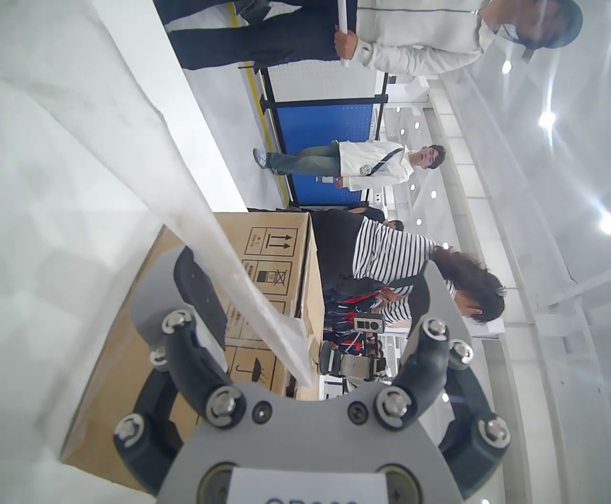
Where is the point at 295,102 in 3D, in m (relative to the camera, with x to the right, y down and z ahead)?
(-0.143, -1.395, 2.084)

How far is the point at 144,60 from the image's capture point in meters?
0.209

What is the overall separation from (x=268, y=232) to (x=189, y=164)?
0.159 meters

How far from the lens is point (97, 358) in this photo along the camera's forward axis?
0.582 feet

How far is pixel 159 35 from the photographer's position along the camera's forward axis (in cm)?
22.2

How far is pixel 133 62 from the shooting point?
196 mm

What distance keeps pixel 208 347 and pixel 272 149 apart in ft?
8.676

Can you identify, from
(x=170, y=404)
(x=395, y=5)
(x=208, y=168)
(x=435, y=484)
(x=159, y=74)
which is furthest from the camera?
(x=395, y=5)

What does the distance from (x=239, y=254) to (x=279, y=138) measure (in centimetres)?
250.5

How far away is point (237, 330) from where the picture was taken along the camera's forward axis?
18.1 centimetres

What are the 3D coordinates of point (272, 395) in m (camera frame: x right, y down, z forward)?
(-0.011, 0.039, 0.061)

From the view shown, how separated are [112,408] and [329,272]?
906mm

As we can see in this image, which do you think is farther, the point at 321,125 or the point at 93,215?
the point at 321,125

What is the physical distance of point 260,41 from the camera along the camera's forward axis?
903 mm

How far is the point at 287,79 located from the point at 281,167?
2.426ft

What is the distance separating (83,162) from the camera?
0.164 m

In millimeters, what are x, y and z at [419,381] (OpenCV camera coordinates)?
(32, 38, 67)

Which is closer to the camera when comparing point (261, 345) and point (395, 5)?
point (261, 345)

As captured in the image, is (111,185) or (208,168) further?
(208,168)

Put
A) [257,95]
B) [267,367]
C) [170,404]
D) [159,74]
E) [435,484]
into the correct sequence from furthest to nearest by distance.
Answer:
[257,95]
[159,74]
[267,367]
[170,404]
[435,484]

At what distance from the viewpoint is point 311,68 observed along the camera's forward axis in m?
1.849

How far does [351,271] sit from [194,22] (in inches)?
64.20

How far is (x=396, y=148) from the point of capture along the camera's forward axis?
1.931m
